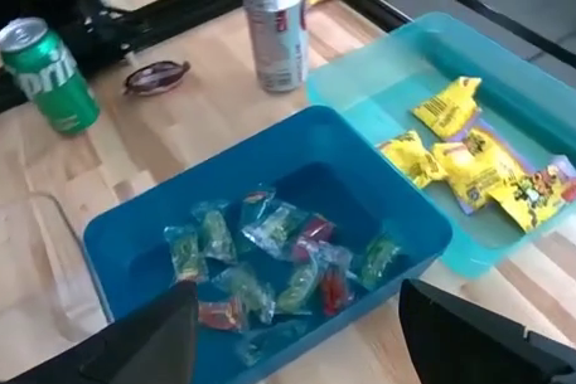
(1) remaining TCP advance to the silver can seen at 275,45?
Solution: approx. 39.4 cm
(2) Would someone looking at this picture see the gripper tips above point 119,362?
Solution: yes
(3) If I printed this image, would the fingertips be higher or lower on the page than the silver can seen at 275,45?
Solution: lower
